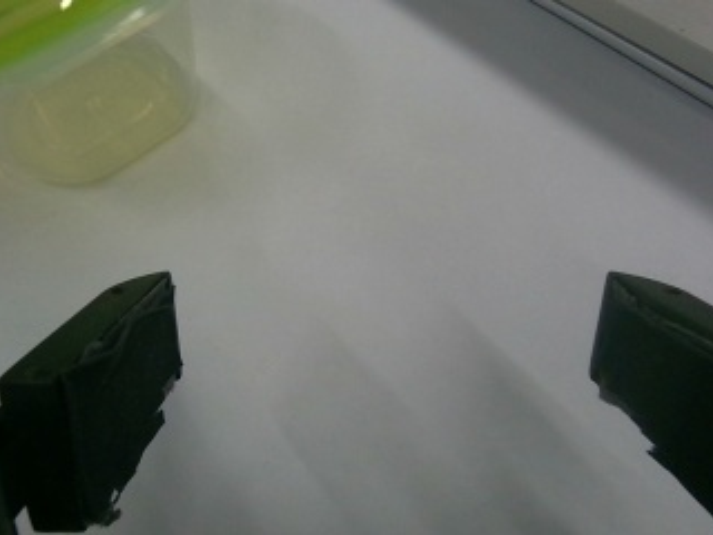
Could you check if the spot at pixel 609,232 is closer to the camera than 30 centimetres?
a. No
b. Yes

b. Yes

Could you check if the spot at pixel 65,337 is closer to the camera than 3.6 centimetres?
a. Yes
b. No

b. No

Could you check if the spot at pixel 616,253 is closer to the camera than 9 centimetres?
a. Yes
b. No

b. No

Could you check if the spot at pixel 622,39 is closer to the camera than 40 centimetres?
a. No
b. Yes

b. Yes

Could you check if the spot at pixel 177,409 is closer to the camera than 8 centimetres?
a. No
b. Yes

a. No

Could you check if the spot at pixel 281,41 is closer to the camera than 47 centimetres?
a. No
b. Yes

b. Yes

